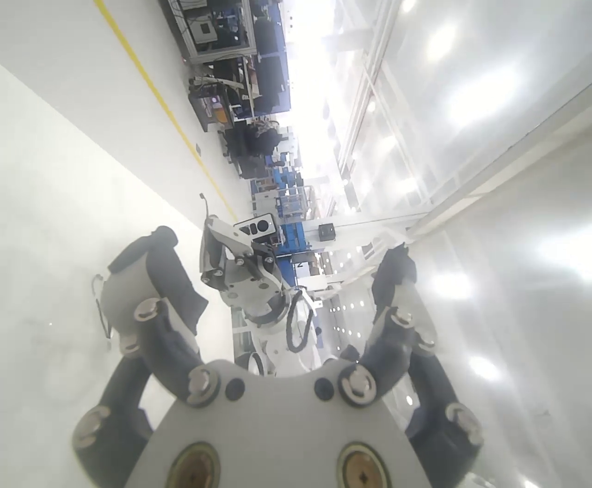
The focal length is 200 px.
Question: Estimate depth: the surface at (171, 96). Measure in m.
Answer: about 2.11 meters

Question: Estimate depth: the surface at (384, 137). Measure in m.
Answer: about 4.72 meters

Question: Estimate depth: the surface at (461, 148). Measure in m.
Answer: about 2.84 meters

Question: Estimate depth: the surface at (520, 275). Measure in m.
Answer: about 2.45 meters

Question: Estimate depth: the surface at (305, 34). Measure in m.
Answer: about 4.38 meters

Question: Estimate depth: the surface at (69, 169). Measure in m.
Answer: about 0.28 meters

